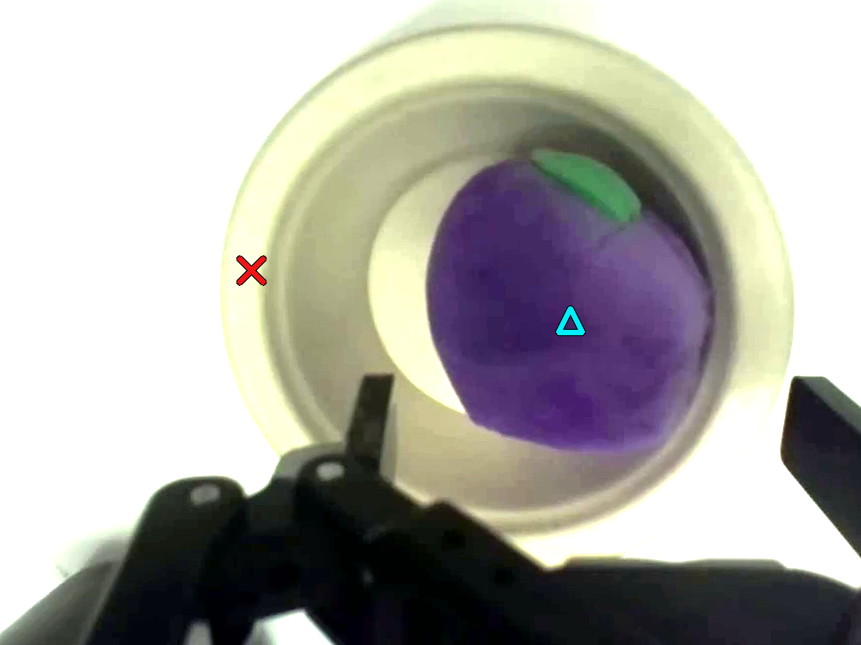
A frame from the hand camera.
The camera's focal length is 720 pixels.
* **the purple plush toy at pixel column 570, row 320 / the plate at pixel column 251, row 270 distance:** 9.9 cm
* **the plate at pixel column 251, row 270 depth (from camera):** 21.5 cm
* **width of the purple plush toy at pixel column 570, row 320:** 7.4 cm
